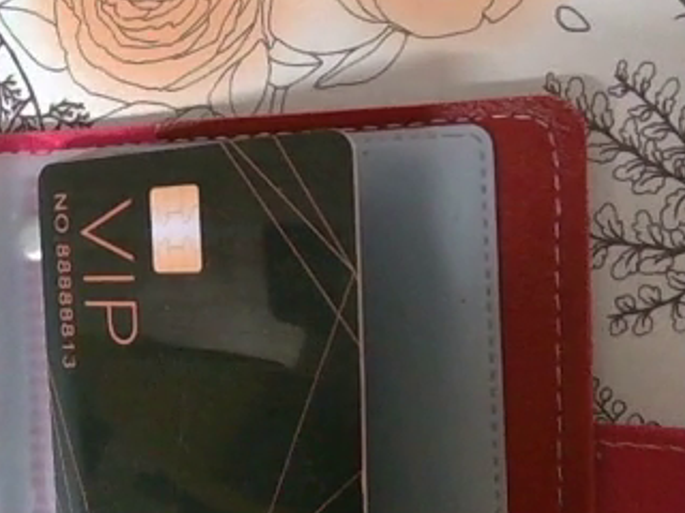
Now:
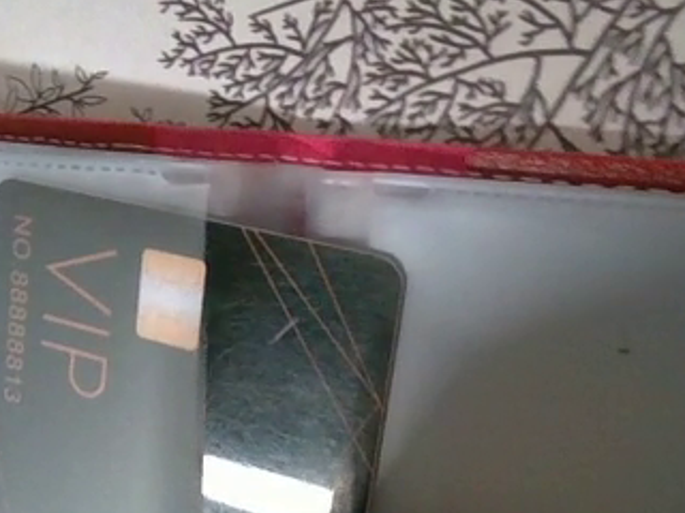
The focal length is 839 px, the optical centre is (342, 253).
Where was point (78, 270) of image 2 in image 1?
moved
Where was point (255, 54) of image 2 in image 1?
out of view
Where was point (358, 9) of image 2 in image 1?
out of view
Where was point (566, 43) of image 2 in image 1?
out of view
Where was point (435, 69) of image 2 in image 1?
out of view
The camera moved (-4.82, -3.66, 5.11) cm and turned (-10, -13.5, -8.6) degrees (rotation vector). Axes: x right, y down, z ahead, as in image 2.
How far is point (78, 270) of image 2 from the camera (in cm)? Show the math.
Same point in image 1: it moved, so can't triangulate
Estimated depth ~ 10.9 cm
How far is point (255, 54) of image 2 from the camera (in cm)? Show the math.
Same point in image 1: out of view, so can't triangulate
Estimated depth ~ 10.3 cm
